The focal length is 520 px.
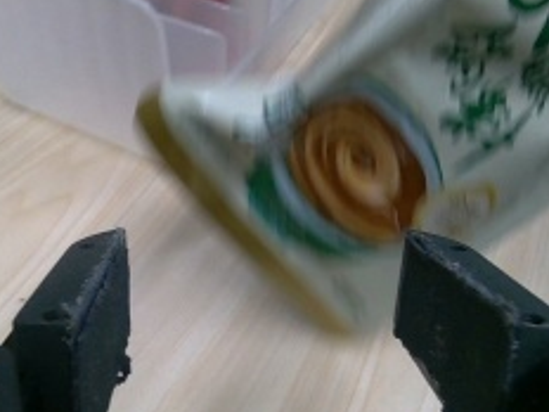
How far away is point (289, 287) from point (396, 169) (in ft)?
0.186

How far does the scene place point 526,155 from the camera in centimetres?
17.2

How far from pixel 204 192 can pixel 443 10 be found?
3.51 inches

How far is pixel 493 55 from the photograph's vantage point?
161mm

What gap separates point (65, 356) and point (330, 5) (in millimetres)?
377

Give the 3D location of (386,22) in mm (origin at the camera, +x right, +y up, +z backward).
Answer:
(32, 52, -155)

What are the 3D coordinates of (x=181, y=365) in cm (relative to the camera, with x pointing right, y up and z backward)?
(-3.6, -6.1, -18.9)

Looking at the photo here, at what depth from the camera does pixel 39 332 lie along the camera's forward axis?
66 mm

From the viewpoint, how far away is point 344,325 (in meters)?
0.198

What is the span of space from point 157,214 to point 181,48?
77mm

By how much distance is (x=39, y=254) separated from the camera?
21.1 centimetres

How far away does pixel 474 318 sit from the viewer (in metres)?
0.083

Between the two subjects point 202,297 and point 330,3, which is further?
point 330,3

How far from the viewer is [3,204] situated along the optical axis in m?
0.226

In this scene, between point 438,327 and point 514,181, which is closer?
point 438,327

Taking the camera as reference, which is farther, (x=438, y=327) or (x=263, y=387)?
(x=263, y=387)

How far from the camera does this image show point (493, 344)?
0.078 m

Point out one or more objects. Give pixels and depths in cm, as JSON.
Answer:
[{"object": "blurred packet", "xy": [417, 131], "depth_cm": 16.9}]
